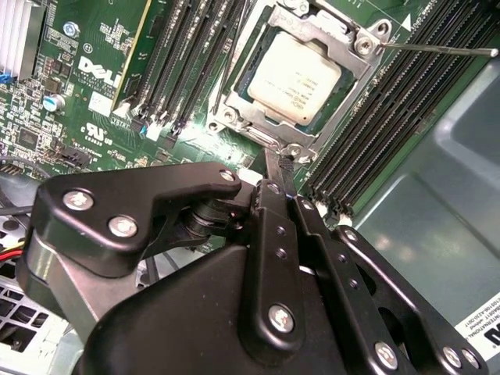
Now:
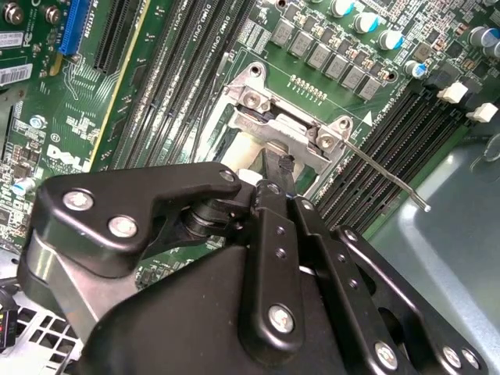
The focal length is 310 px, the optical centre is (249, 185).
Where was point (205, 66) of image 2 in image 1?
out of view
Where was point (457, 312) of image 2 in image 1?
out of view
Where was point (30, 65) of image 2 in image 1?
out of view
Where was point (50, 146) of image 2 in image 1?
[82, 58]
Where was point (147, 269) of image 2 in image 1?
hidden
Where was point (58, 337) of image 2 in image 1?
hidden
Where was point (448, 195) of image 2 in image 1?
[489, 102]
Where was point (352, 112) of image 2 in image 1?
[391, 15]
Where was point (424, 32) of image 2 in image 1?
out of view
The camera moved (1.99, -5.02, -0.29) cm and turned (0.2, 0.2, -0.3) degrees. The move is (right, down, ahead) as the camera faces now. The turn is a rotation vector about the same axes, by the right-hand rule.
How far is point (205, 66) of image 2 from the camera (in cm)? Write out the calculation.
Match in image 1: out of view, so can't triangulate
Depth ≈ 15.5 cm
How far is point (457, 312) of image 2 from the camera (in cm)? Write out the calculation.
Match in image 1: out of view, so can't triangulate
Depth ≈ 13.5 cm
